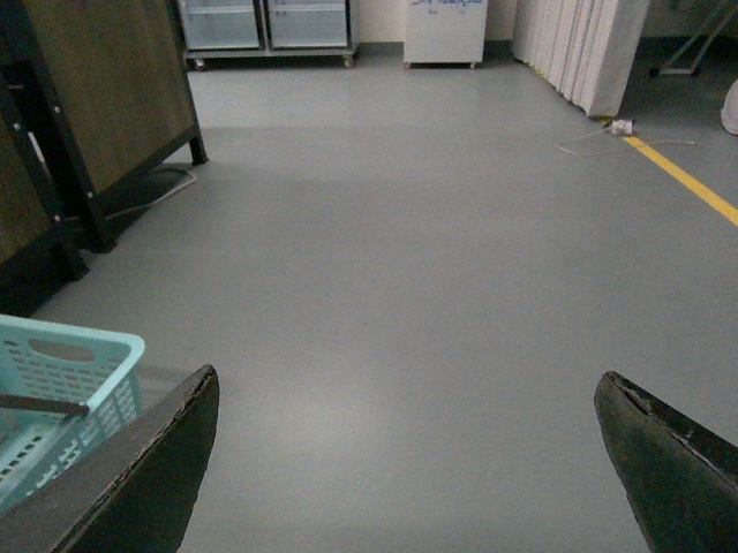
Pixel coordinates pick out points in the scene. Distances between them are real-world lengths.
[INFO] line length the spot at 80,182 to the spot at 692,493: 129.3 cm.
[INFO] distance between the spot at 645,425 and the spot at 81,272: 127.1 cm.
[INFO] range to the spot at 81,272: 110.8 cm.
[INFO] 3D dist the spot at 104,240 to the spot at 676,498: 133.8 cm.
[INFO] z offset the spot at 104,240 from the spot at 692,493: 110.9 cm.
[INFO] the spot at 80,182 depth: 109.3 cm.
[INFO] the spot at 676,498 depth from viewpoint: 7.7 cm.
[INFO] nearer to lens (the spot at 645,425 / the spot at 73,161): The spot at 645,425.
